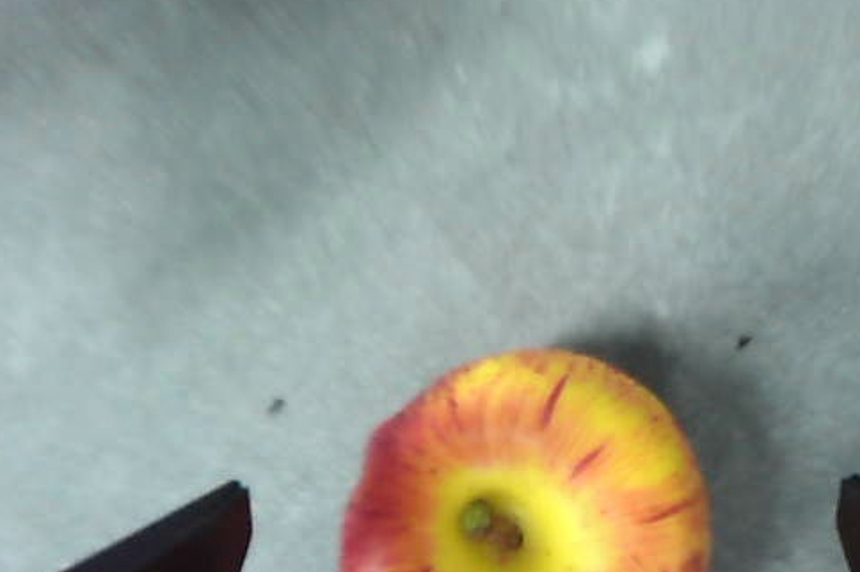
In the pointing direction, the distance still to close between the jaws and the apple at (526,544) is 1.1 cm.
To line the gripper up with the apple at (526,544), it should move 0.4 cm left and 1.6 cm down.
